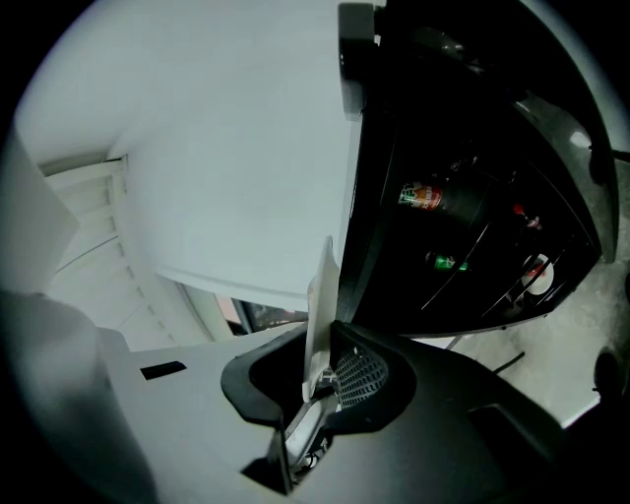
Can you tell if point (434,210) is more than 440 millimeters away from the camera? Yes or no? no
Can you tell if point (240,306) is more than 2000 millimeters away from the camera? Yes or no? no
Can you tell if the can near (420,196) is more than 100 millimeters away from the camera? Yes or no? yes
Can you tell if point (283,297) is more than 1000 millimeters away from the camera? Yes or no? no
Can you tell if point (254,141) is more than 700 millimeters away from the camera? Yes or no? no
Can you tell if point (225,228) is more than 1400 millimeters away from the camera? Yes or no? no
